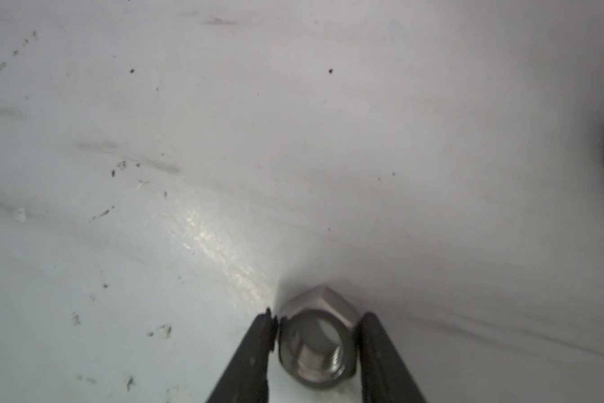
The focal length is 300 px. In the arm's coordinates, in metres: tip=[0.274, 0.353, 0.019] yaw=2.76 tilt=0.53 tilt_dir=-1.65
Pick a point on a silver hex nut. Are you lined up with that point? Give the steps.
Silver hex nut: at (319, 347)
Where the gripper would land: (309, 331)
Gap right in the picture ≈ 0.003 m
Gap up in the picture ≈ -0.005 m
Picture right, in the arm's axes = (cos(yaw), sin(yaw)) = (cos(2.76), sin(2.76)) = (-0.928, 0.372)
Picture up, in the arm's axes = (-sin(yaw), cos(yaw)) = (-0.372, -0.928)
Move = gap right × picture right + gap up × picture up = 0.003 × (-0.928, 0.372) + (-0.005) × (-0.372, -0.928) = (-0.001, 0.006) m
Goal = tip + move = (0.274, 0.353) + (-0.001, 0.006) = (0.273, 0.359) m
Length of the move = √((-0.001)² + 0.006²) = 0.006 m
Lined up (within 0.02 m)? 0.006 < 0.02, so yes
